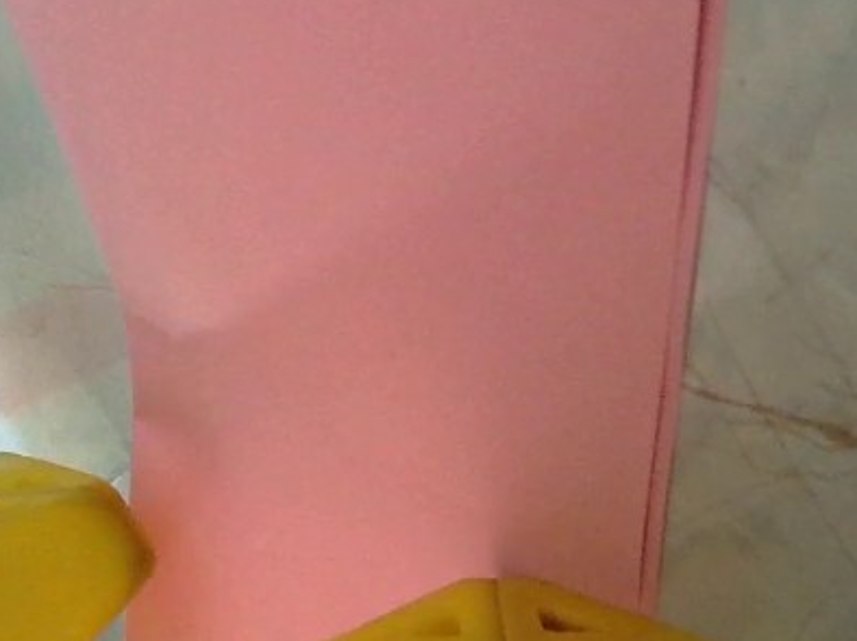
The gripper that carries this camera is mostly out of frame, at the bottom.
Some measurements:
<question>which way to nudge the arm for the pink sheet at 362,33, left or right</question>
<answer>left</answer>
